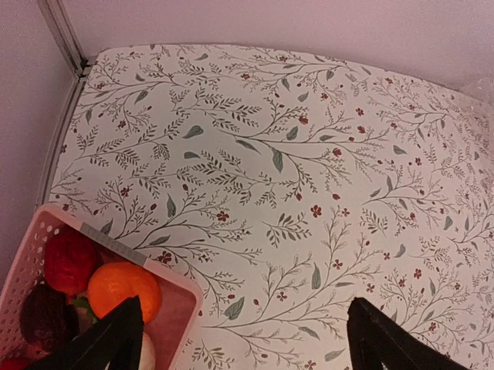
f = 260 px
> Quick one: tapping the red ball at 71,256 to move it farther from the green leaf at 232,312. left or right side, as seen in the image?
right
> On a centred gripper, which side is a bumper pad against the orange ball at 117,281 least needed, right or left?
right
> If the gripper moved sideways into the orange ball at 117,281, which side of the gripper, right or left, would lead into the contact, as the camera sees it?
left
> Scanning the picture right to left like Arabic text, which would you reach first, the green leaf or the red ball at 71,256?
the green leaf
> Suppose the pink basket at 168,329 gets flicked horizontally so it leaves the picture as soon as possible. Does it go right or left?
left
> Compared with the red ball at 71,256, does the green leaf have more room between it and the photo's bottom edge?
no
